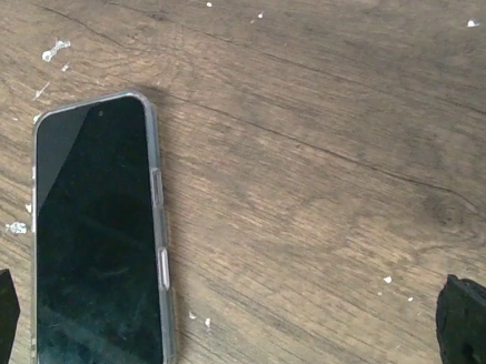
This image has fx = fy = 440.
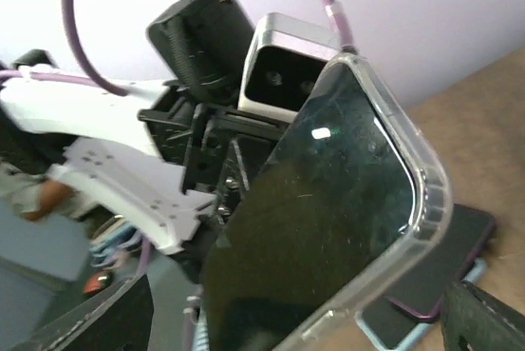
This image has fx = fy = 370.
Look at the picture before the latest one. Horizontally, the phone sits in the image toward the left.
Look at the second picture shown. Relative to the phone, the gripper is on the left.
